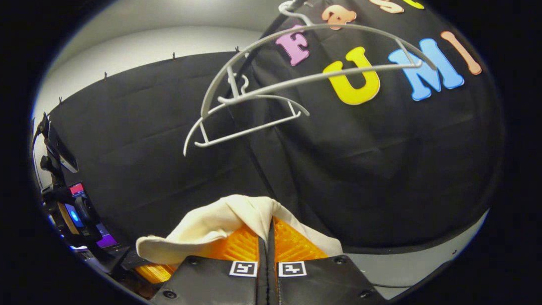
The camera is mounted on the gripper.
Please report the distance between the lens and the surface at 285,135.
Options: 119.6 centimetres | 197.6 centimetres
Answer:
119.6 centimetres
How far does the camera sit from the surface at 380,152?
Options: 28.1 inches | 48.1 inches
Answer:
28.1 inches
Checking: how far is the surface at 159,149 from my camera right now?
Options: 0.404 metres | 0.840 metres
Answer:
0.840 metres
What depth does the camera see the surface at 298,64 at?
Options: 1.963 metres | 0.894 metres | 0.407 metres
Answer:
0.894 metres
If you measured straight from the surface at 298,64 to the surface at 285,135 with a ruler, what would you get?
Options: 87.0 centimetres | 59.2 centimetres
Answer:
59.2 centimetres
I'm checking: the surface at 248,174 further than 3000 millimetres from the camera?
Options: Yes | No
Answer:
No
